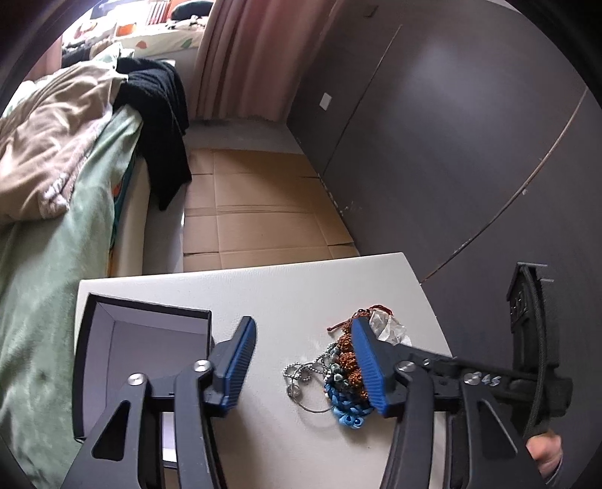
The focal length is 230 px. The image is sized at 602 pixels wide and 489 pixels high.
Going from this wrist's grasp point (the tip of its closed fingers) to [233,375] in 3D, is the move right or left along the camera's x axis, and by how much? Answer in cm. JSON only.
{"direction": "left", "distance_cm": 2.5}

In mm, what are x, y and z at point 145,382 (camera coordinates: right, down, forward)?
(-56, 44, 61)

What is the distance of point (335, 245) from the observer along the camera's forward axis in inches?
37.13

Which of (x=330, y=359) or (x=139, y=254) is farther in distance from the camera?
(x=139, y=254)

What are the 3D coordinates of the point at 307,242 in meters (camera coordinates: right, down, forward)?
(0.020, -0.076, 0.906)

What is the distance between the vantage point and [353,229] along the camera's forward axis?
3.238 feet

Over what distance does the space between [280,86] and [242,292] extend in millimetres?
1454

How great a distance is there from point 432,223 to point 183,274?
679mm

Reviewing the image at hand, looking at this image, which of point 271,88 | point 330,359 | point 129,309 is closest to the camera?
point 129,309

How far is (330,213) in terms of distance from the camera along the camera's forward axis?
41.28 inches

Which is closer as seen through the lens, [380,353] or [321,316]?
[380,353]

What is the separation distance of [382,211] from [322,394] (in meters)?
0.750

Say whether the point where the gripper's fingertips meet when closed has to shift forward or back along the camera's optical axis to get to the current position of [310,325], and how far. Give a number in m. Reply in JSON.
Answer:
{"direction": "forward", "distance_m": 0.103}

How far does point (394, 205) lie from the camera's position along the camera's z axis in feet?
2.491

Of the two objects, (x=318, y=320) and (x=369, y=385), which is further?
(x=318, y=320)

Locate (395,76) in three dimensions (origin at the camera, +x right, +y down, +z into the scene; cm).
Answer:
(35.4, -70.6, 61.7)

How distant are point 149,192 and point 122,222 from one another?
0.978 feet

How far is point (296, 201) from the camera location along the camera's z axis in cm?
102.4

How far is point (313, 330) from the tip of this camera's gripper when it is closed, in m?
0.108

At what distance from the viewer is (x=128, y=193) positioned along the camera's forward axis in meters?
0.446

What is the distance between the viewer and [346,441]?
171 mm

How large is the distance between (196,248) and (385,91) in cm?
92.7

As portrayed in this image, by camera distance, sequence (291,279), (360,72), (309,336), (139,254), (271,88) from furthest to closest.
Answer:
1. (271,88)
2. (360,72)
3. (139,254)
4. (291,279)
5. (309,336)

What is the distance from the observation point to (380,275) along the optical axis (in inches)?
11.88

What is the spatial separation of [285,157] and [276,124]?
0.456 meters

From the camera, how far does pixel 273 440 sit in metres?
0.157

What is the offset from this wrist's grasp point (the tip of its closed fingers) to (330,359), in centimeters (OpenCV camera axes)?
(2.7, 5.6, 6.9)
